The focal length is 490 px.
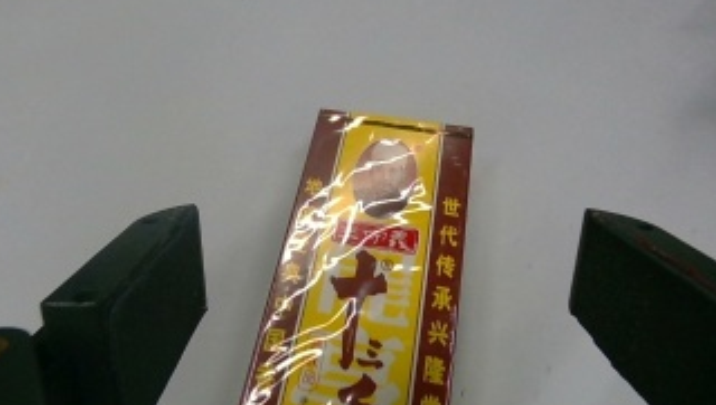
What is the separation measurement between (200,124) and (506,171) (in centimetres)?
13.2

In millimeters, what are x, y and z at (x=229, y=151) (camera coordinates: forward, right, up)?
(204, -55, 22)

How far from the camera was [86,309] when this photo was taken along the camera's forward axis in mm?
61

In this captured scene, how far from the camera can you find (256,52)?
232mm

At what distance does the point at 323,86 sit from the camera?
0.22 m

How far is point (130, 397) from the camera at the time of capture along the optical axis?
0.07m

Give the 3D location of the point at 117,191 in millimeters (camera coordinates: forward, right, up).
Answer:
(195, -99, 5)

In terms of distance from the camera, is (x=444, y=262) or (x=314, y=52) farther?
(x=314, y=52)

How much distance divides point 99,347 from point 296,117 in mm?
160

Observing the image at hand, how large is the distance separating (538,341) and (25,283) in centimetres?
18.6

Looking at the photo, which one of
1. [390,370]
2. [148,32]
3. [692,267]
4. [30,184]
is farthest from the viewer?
[148,32]

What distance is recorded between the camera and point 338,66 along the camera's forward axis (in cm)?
22.6

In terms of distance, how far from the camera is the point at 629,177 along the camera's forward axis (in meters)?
0.20

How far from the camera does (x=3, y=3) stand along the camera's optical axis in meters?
0.25

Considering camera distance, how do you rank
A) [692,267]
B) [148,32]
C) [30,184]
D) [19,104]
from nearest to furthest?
[692,267], [30,184], [19,104], [148,32]

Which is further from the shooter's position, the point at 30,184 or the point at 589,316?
the point at 30,184

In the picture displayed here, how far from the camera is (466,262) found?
0.18 meters

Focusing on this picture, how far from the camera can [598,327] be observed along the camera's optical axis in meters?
0.09

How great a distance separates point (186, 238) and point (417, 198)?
9.4cm

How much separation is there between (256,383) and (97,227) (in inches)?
3.90

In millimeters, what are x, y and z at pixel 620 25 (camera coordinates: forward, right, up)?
(236, 125, 84)

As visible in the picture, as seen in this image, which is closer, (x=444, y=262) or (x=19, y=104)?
(x=444, y=262)

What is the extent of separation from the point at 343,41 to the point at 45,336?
200 mm
